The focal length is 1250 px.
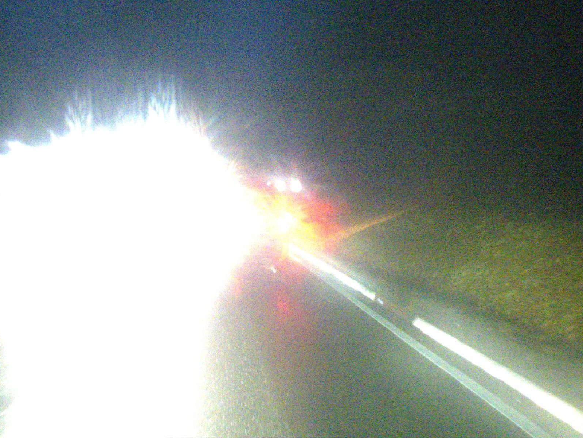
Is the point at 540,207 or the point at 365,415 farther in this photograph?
the point at 540,207

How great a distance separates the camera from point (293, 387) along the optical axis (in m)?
9.89

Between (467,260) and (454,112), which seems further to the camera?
(454,112)

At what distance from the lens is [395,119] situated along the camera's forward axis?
160 feet

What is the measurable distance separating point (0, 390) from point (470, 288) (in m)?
10.4

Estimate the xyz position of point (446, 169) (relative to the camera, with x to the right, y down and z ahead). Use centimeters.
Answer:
(486, -152, 3923)

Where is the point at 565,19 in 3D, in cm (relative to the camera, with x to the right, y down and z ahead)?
(532, -384, 2436)

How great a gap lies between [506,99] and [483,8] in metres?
2.84

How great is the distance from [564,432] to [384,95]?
42.3m

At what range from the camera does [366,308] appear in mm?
17414

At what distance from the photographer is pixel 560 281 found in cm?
1572

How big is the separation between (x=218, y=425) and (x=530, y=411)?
7.73 ft

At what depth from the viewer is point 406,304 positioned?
1681cm

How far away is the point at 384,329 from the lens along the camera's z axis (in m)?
14.6

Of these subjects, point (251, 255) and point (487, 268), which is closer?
point (487, 268)

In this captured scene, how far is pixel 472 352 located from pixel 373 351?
1.33m

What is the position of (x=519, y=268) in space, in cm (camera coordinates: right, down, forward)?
(327, 70, 1796)

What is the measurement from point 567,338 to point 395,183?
126ft

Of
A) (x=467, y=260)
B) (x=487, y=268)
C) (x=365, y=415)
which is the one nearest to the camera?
(x=365, y=415)

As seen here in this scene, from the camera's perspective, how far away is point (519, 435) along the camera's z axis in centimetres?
820

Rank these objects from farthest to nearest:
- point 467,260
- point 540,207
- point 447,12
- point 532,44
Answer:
point 447,12 → point 532,44 → point 540,207 → point 467,260

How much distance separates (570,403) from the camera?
8765 millimetres

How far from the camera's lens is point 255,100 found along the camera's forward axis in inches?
3017
